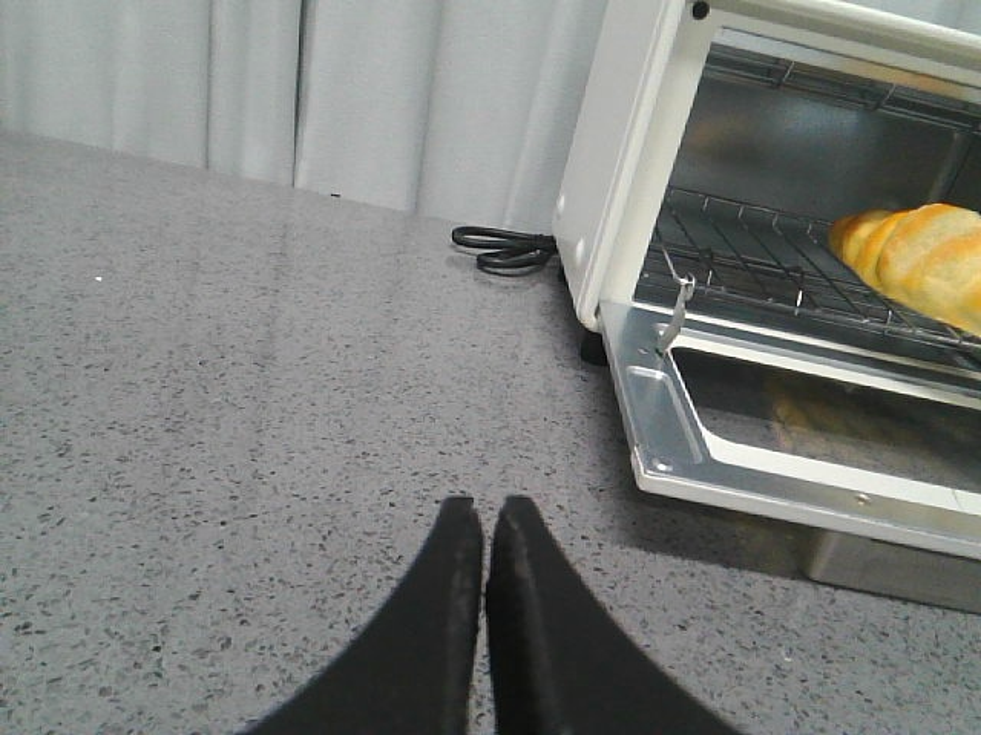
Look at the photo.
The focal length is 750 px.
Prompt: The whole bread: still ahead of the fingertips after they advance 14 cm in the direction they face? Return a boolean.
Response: True

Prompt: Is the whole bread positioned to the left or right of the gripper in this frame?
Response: right

